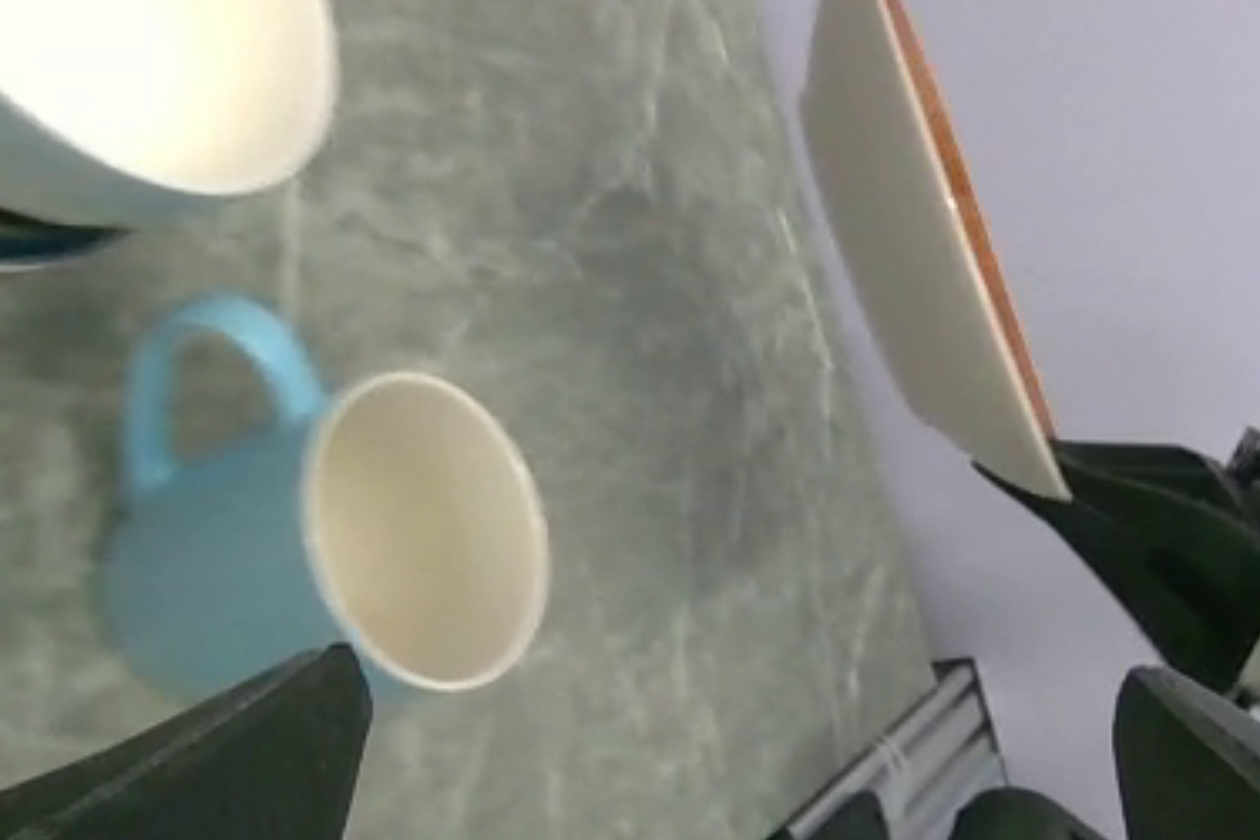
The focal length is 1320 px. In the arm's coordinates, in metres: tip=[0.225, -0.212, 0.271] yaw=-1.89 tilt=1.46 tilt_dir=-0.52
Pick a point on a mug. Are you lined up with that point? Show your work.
Mug: at (374, 522)
Going straight down, the gripper lands: left of the picture
Offset right in the picture ≈ 0.116 m
Offset up in the picture ≈ 0.123 m
Picture right, in the arm's axes = (cos(yaw), sin(yaw)) = (cos(-1.89), sin(-1.89)) = (-0.314, -0.949)
Picture up, in the arm's axes = (-sin(yaw), cos(yaw)) = (0.949, -0.314)
Move = offset right × picture right + offset up × picture up = 0.116 × (-0.314, -0.949) + 0.123 × (0.949, -0.314) = (0.080, -0.149) m
Target = tip + move = (0.225, -0.212) + (0.080, -0.149) = (0.305, -0.361) m
Length of the move = √(0.080² + (-0.149)²) = 0.169 m
Lined up (within 0.02 m)? 0.169 ≥ 0.02, so no
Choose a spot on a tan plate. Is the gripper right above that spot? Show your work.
Tan plate: at (892, 169)
Going straight down, the gripper lands: left of the picture
Offset right in the picture ≈ 0.149 m
Offset up in the picture ≈ 0.214 m
Picture right, in the arm's axes = (cos(yaw), sin(yaw)) = (cos(-1.89), sin(-1.89)) = (-0.314, -0.949)
Picture up, in the arm's axes = (-sin(yaw), cos(yaw)) = (0.949, -0.314)
Move = offset right × picture right + offset up × picture up = 0.149 × (-0.314, -0.949) + 0.214 × (0.949, -0.314) = (0.156, -0.209) m
Target = tip + move = (0.225, -0.212) + (0.156, -0.209) = (0.381, -0.421) m
Length of the move = √(0.156² + (-0.209)²) = 0.261 m
Lined up (within 0.02 m)? 0.261 ≥ 0.02, so no
